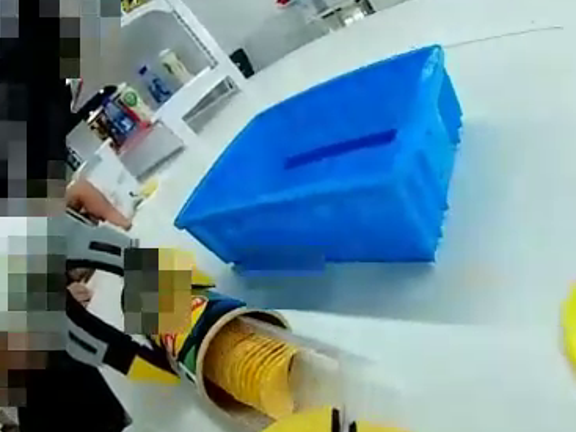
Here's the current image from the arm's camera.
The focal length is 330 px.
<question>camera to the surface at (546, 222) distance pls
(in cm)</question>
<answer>14.3 cm</answer>
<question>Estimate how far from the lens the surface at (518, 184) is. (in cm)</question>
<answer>17.3 cm</answer>
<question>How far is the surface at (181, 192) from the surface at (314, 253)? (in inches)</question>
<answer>20.7 in</answer>
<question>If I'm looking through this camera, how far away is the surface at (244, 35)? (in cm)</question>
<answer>250.9 cm</answer>
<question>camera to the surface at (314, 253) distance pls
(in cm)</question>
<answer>23.4 cm</answer>
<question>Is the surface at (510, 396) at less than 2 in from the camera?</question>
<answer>nope</answer>
